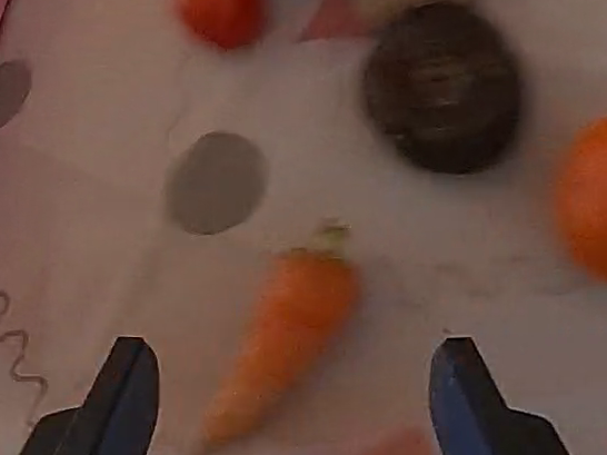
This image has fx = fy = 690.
Which way would a fan aimed from the dark round fruit seen at (444, 90) at the carrot push the air, left or right as seen by the camera?
Answer:
Left
Suppose someone pokes the dark round fruit seen at (444, 90) so it slides left in the picture; does it go toward the centre or away from the centre of the frame?
Answer:
Toward the centre
Were the photo printed and hung upside down on a wall, which of the dark round fruit seen at (444, 90) or the carrot would be seen nearer the floor?
Answer:
The dark round fruit
